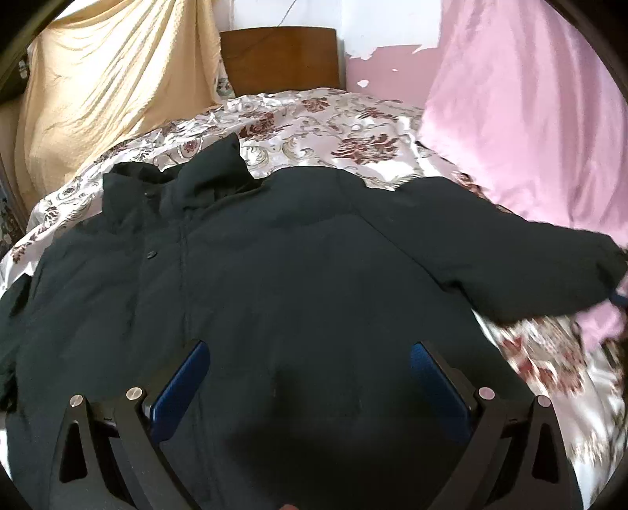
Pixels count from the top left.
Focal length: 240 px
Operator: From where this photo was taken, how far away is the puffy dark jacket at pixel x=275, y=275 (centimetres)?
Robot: approx. 18.1 centimeters
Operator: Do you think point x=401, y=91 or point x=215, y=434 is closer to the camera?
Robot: point x=215, y=434
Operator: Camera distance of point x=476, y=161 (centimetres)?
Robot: approx. 40.7 centimeters
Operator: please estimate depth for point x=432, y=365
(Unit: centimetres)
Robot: approx. 8.6 centimeters
